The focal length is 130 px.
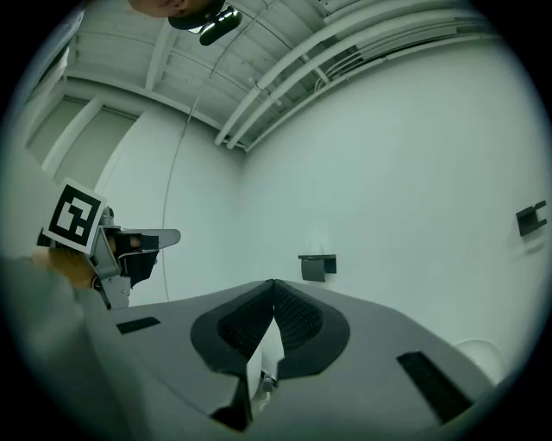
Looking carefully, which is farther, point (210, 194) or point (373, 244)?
point (210, 194)

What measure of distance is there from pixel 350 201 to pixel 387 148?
0.362 m

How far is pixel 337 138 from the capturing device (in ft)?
2.442

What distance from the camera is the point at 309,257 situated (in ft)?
2.010

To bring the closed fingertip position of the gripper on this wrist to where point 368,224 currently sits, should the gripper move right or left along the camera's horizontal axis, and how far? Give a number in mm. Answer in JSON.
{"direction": "right", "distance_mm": 434}

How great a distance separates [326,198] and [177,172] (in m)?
1.383

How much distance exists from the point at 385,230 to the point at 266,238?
0.787 meters

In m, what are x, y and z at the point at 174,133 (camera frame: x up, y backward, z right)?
(0.969, -1.079, -1.154)

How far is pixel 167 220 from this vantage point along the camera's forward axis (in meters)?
0.960

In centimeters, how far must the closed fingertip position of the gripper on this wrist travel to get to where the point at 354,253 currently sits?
59.1

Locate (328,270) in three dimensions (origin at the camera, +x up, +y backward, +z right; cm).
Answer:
(-26.3, -60.5, 25.8)

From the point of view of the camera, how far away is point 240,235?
1.310 meters

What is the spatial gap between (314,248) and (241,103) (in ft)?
4.692

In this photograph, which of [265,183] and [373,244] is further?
[265,183]

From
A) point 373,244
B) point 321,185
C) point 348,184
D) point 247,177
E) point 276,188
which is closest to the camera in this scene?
point 373,244

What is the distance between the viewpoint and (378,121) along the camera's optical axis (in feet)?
1.809

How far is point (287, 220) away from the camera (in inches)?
35.49

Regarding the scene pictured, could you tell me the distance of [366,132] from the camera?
0.602 m

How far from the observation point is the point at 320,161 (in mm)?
812

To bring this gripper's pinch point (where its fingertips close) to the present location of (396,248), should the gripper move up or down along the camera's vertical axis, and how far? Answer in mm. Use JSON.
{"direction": "down", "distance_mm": 72}

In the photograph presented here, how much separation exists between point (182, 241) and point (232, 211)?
628 mm

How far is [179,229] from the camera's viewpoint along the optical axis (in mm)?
1025

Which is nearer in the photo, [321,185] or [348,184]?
[348,184]

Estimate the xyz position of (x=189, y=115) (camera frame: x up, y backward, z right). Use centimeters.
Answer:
(122.9, -112.7, -104.4)

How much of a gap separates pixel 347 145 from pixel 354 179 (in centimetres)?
24.8

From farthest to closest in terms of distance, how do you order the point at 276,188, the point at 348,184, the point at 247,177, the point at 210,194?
the point at 247,177 → the point at 210,194 → the point at 276,188 → the point at 348,184

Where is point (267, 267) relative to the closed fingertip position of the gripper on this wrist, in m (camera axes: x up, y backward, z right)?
(-0.310, -0.826, -0.062)
